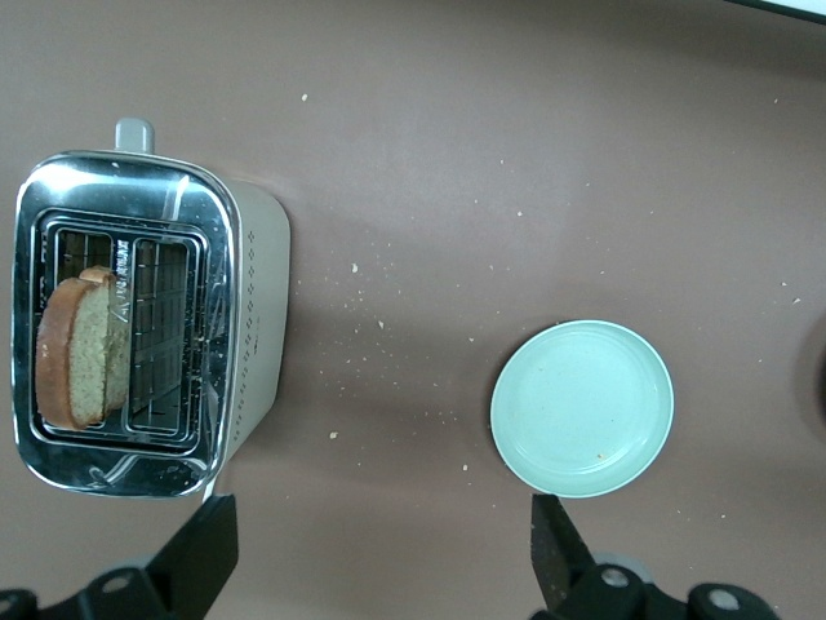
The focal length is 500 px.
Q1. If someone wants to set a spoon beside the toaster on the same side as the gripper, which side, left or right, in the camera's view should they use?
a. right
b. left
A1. a.

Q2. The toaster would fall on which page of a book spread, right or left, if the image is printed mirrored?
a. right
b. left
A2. a.

